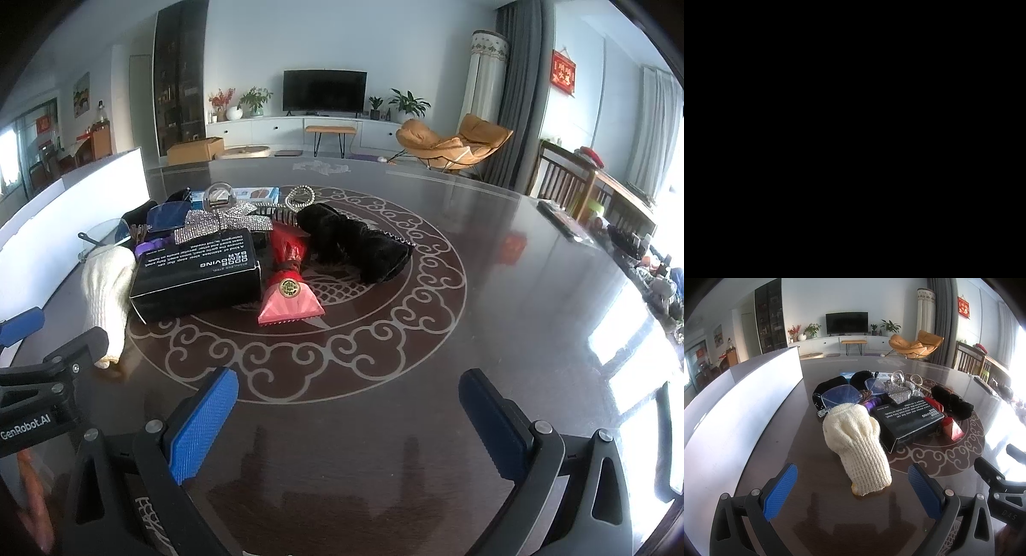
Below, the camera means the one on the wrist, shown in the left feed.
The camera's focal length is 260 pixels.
How far away does the silver rhinestone bow at (222, 223) sit from the point where this was shot? -> Close to 18.9 centimetres.
Tell me the distance from the camera to the red-and-pink hair clip at (291, 282). -> 17.0 centimetres, roughly.
Based on this photo, what's the distance between the surface at (140, 174) and the silver rhinestone bow at (222, 223)? -> roughly 24.5 centimetres
am i right that the surface at (140, 174) is further from camera than the surface at (220, 483)
Yes or no? -> yes
How far is the red-and-pink hair clip at (291, 282) away from the surface at (326, 95)? -> About 288.9 centimetres.
